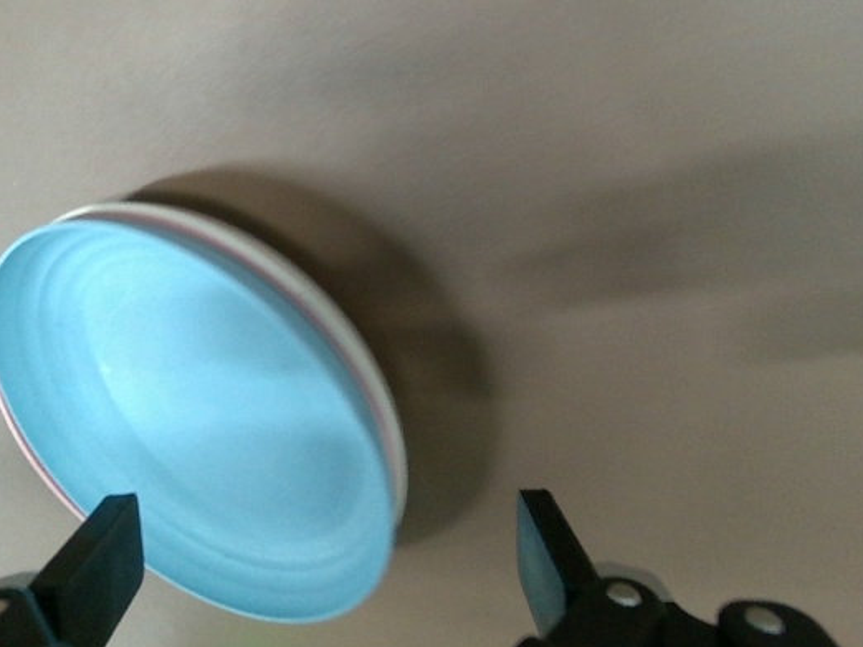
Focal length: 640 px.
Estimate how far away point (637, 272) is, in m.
0.200
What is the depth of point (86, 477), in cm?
30.2
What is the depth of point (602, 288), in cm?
20.7
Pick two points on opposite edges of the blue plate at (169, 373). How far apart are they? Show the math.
Real span ≈ 18.2 cm
Opposite edges: (5, 253), (387, 557)
Span in pixels = √((387 − 5)² + (557 − 253)²) = 488 px
